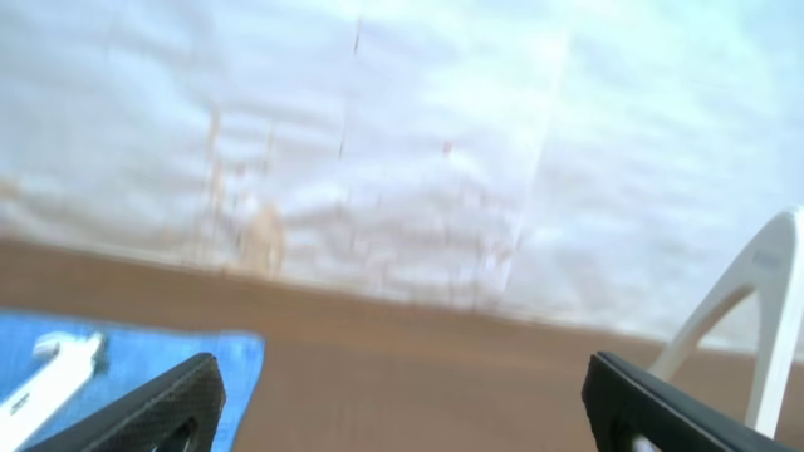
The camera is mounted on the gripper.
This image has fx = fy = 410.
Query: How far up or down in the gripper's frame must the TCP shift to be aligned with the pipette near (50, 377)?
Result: Go 18.8 cm down.
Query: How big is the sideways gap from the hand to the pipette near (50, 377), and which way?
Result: My estimate is 29.6 cm to the left.
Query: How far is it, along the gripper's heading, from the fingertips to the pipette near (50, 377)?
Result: The pipette near (50, 377): 15.6 cm.
